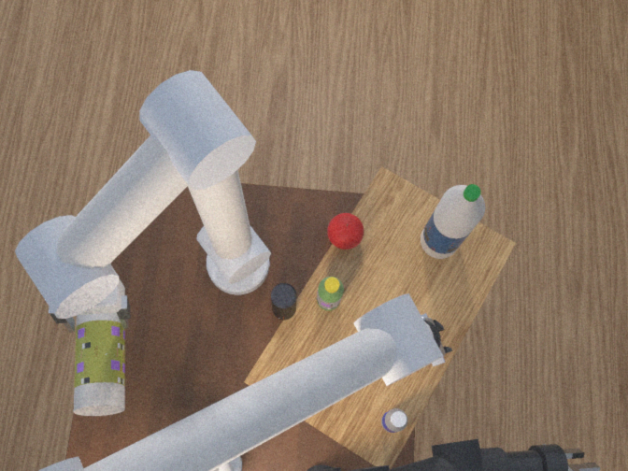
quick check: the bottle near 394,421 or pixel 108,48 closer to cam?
the bottle near 394,421
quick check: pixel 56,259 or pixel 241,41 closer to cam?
pixel 56,259
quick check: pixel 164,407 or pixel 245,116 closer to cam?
pixel 164,407
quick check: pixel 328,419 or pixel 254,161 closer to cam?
pixel 328,419
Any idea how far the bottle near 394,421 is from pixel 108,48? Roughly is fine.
2.0m
